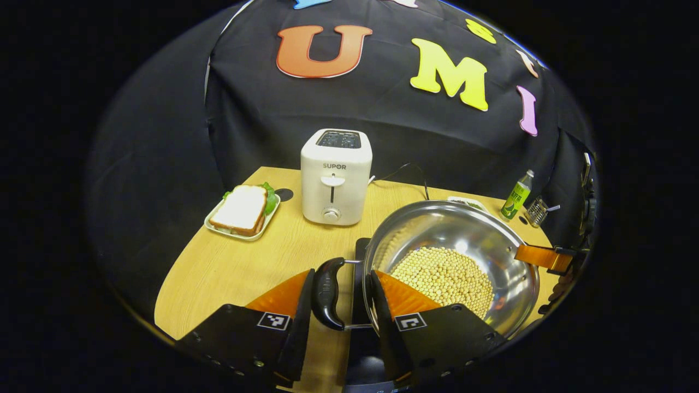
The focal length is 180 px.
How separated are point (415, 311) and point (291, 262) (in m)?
0.22

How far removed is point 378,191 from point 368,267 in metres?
0.35

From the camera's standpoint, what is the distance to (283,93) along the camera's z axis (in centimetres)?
43.0

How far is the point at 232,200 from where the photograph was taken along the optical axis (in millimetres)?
309

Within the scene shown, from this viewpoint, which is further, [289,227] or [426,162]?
[426,162]

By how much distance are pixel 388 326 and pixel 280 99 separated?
624 mm

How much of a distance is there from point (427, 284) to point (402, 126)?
20.19 inches

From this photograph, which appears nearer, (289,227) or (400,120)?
(289,227)

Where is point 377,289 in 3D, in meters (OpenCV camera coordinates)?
(0.021, 0.073, 0.108)

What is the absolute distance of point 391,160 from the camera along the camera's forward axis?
1.866 ft

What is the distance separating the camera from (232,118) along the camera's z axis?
0.45 m

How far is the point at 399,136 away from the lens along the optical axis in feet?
1.71

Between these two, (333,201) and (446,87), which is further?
(446,87)

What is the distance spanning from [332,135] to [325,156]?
0.14 meters

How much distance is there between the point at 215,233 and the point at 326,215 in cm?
23.4

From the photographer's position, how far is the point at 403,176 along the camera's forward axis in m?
0.60

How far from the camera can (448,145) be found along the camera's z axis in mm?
527

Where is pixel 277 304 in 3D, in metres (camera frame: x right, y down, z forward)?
(-0.044, 0.075, 0.085)

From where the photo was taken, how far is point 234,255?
0.24 m

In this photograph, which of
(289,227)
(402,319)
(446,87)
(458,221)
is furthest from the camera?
(446,87)

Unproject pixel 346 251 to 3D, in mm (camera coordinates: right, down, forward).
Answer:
(-2, 101, 286)

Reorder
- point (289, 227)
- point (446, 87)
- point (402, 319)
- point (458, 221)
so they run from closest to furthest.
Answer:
point (402, 319) < point (458, 221) < point (289, 227) < point (446, 87)

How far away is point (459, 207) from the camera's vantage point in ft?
0.78
